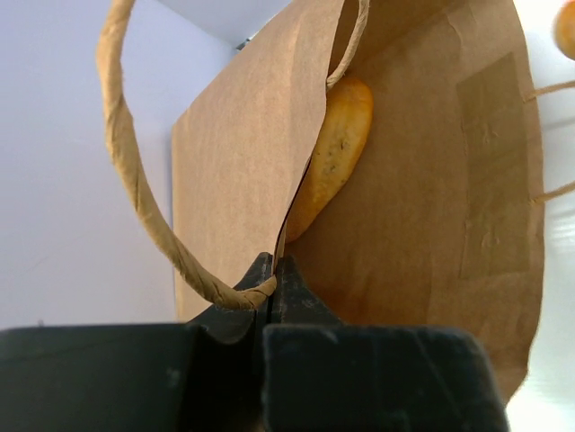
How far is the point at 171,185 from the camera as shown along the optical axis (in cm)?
38.5

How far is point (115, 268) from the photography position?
32.7cm

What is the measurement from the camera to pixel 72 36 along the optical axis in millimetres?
339

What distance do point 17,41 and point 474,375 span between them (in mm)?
406

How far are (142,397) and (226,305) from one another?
0.056 metres

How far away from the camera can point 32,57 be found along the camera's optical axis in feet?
1.010

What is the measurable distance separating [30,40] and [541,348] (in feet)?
1.628

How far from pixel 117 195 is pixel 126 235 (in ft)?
0.130

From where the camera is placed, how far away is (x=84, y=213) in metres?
0.315

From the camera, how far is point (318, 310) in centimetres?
8.6

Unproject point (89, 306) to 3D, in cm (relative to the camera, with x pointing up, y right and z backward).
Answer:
(-7.4, -17.4, -30.3)

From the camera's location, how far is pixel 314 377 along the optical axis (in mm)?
30

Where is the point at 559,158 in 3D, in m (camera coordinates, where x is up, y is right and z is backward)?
(0.047, 0.204, -0.264)

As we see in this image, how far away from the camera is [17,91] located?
29.3 cm

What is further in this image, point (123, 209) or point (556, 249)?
point (123, 209)

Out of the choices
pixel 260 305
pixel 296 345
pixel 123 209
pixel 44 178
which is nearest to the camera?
pixel 296 345

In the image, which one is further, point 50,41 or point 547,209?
point 50,41
